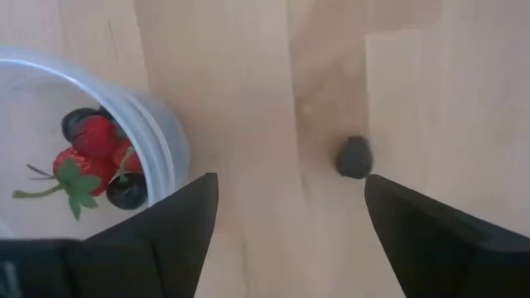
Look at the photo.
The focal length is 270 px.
<question>Before the grasp: does the dark fruit fit within a 0.01m grip aperture? (yes/no)</question>
<answer>no</answer>
<question>From where this photo was taken, how far away is the dark fruit? (Unit: metres) A rough figure will do. Reply in plain English.</question>
<answer>About 0.17m.</answer>
